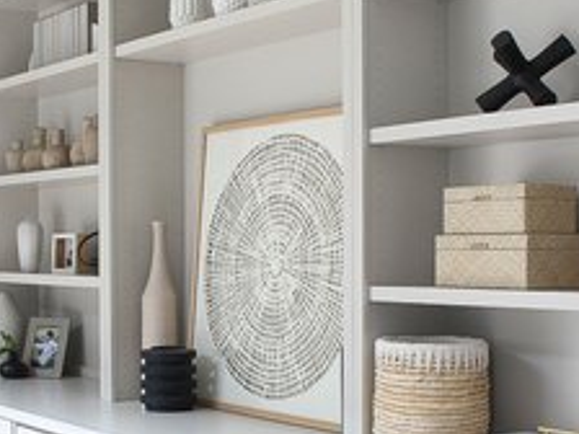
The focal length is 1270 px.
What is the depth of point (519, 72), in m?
2.660
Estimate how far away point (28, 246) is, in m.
4.879
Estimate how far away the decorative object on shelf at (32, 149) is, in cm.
478.7
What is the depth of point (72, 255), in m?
4.617
